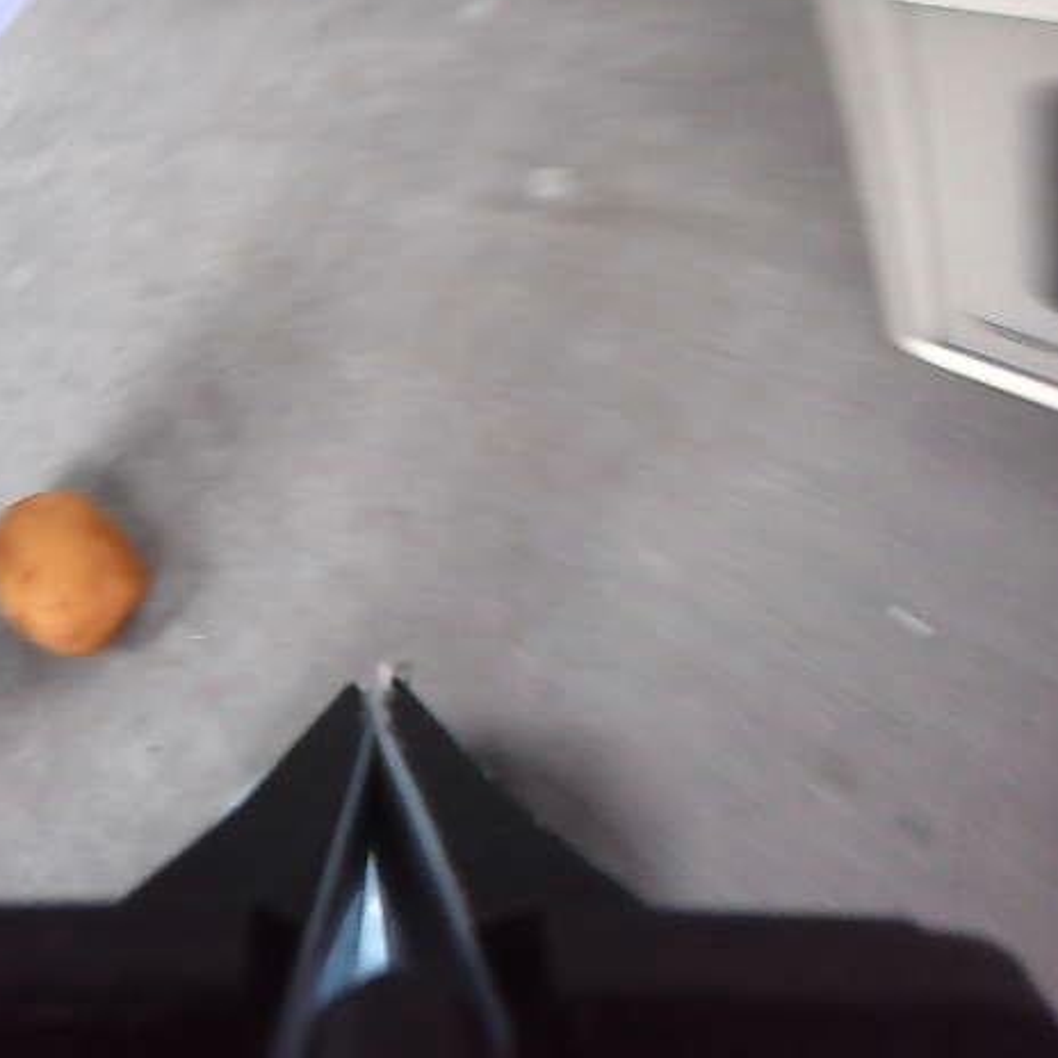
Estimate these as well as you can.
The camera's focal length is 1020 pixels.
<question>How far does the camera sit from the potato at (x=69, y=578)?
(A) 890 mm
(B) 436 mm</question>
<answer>B</answer>
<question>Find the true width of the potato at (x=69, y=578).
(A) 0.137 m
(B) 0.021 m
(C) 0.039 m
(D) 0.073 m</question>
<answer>D</answer>
